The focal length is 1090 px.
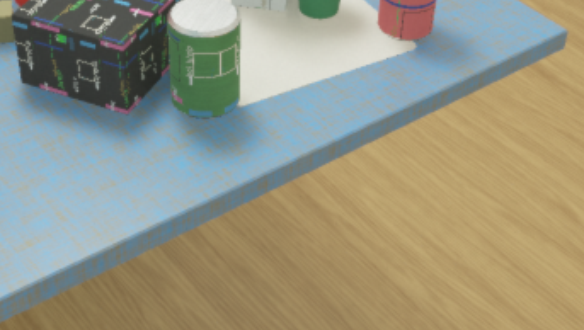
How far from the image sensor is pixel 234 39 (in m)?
1.100

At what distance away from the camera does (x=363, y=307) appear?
210.2 cm

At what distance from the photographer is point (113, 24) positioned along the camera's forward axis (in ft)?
3.674

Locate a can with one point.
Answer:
[205,56]

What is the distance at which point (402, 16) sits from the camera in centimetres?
124.9

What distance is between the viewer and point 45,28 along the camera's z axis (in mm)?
1120

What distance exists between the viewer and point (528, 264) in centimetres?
220.5

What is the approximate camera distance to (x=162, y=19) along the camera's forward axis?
1161 millimetres

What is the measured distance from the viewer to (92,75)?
44.65 inches
